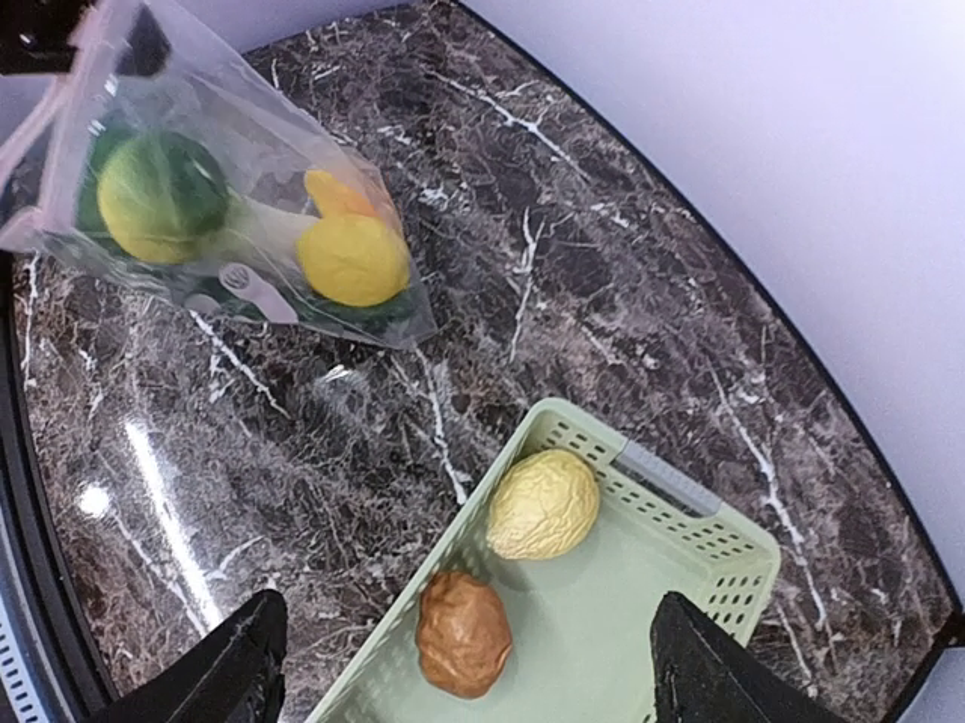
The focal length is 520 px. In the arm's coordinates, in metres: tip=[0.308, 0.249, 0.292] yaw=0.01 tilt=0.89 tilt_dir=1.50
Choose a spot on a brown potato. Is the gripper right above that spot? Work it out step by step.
Brown potato: at (463, 633)
Where the gripper would land: (435, 601)
Offset right in the picture ≈ 0.017 m
Offset up in the picture ≈ -0.020 m
Picture right, in the arm's axes = (cos(yaw), sin(yaw)) = (cos(0.01), sin(0.01)) = (1.000, 0.010)
Picture up, in the arm's axes = (-sin(yaw), cos(yaw)) = (-0.010, 1.000)
Move = offset right * picture right + offset up * picture up = 0.017 * (1.000, 0.010) + (-0.020) * (-0.010, 1.000) = (0.017, -0.020) m
Goal = tip + move = (0.308, 0.249) + (0.017, -0.020) = (0.325, 0.229) m
Distance to move = sqrt(0.017^2 + (-0.020)^2) = 0.026 m
Lined up (within 0.02 m)? 0.026 >= 0.02, so no
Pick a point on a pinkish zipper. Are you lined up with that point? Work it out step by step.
Pinkish zipper: at (56, 94)
Where the gripper would land: (435, 601)
Offset right in the picture ≈ -0.163 m
Offset up in the picture ≈ 0.160 m
Picture right, in the arm's axes = (cos(yaw), sin(yaw)) = (cos(0.01), sin(0.01)) = (1.000, 0.010)
Picture up, in the arm's axes = (-sin(yaw), cos(yaw)) = (-0.010, 1.000)
Move = offset right * picture right + offset up * picture up = -0.163 * (1.000, 0.010) + 0.160 * (-0.010, 1.000) = (-0.165, 0.158) m
Goal = tip + move = (0.308, 0.249) + (-0.165, 0.158) = (0.143, 0.407) m
Distance to move = sqrt((-0.165)^2 + 0.158^2) = 0.228 m
Lined up (within 0.02 m)? 0.228 >= 0.02, so no
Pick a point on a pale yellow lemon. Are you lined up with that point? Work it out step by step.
Pale yellow lemon: at (545, 505)
Where the gripper would land: (435, 601)
Offset right in the picture ≈ 0.066 m
Offset up in the picture ≈ 0.059 m
Picture right, in the arm's axes = (cos(yaw), sin(yaw)) = (cos(0.01), sin(0.01)) = (1.000, 0.010)
Picture up, in the arm's axes = (-sin(yaw), cos(yaw)) = (-0.010, 1.000)
Move = offset right * picture right + offset up * picture up = 0.066 * (1.000, 0.010) + 0.059 * (-0.010, 1.000) = (0.065, 0.060) m
Goal = tip + move = (0.308, 0.249) + (0.065, 0.060) = (0.373, 0.309) m
Distance to move = sqrt(0.065^2 + 0.060^2) = 0.088 m
Lined up (within 0.02 m)? 0.088 >= 0.02, so no
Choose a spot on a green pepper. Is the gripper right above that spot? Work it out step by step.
Green pepper: at (159, 196)
Where the gripper would land: (435, 601)
Offset right in the picture ≈ -0.129 m
Offset up in the picture ≈ 0.148 m
Picture right, in the arm's axes = (cos(yaw), sin(yaw)) = (cos(0.01), sin(0.01)) = (1.000, 0.010)
Picture up, in the arm's axes = (-sin(yaw), cos(yaw)) = (-0.010, 1.000)
Move = offset right * picture right + offset up * picture up = -0.129 * (1.000, 0.010) + 0.148 * (-0.010, 1.000) = (-0.130, 0.147) m
Goal = tip + move = (0.308, 0.249) + (-0.130, 0.147) = (0.178, 0.396) m
Distance to move = sqrt((-0.130)^2 + 0.147^2) = 0.196 m
Lined up (within 0.02 m)? 0.196 >= 0.02, so no
